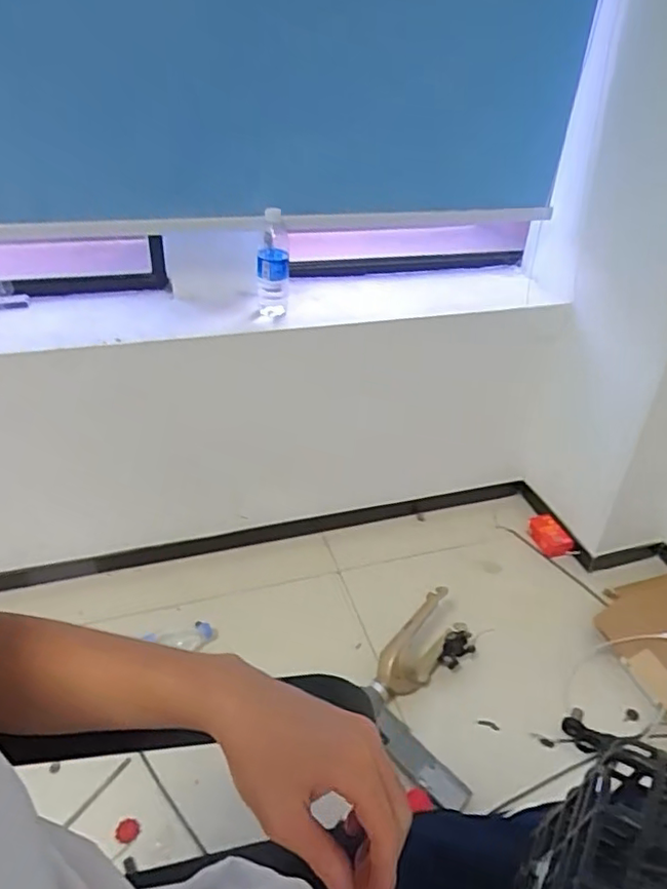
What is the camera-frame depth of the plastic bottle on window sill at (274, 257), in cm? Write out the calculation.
Opposite edges: (272, 208), (272, 320)
Physical span across the line of sight ≈ 22.9 cm
Span in the image = 320 - 208 = 112 px
Focal length ≈ 600 px
Depth = focal length × physical span / span in the image = 600 × 22.9 / 112 = 122.7 cm
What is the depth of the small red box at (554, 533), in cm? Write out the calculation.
Opposite edges: (532, 516), (566, 555)
Physical span across the line of sight ≈ 13.1 cm
Span in the image = √((566 - 532)² + (555 - 516)²) = 52 px
Depth = focal length × physical span / span in the image = 600 × 13.1 / 52 = 151.2 cm
